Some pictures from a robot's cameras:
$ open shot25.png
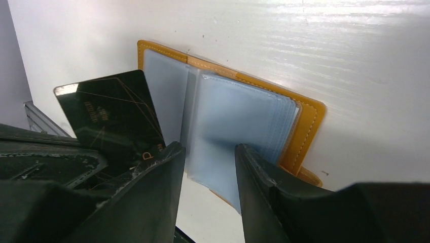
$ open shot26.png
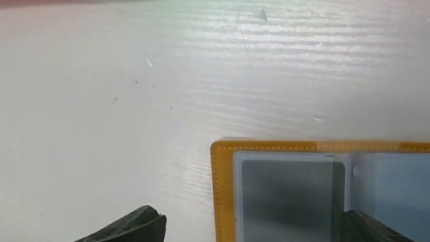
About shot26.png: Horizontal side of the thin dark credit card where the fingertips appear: left
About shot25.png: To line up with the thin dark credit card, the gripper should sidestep left.
